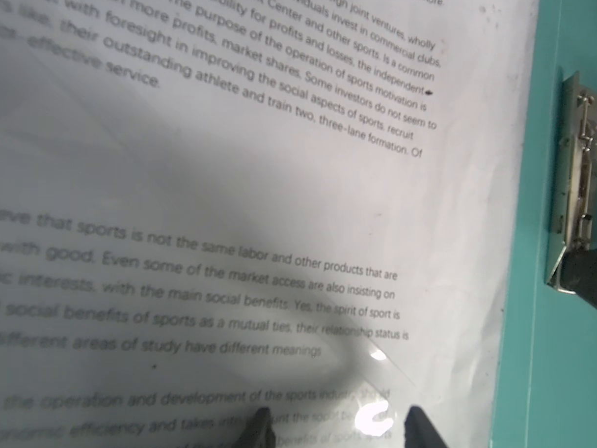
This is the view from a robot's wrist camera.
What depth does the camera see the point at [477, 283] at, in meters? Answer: Looks like 0.125 meters.
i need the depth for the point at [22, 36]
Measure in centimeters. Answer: Roughly 8.5 centimeters.
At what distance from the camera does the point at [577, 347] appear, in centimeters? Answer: Maybe 14.4 centimeters.
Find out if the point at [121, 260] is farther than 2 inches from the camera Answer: yes
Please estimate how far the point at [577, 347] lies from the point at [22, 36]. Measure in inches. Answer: I get 9.0 inches.
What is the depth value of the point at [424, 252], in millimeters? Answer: The camera is 118 millimeters from the point at [424, 252].
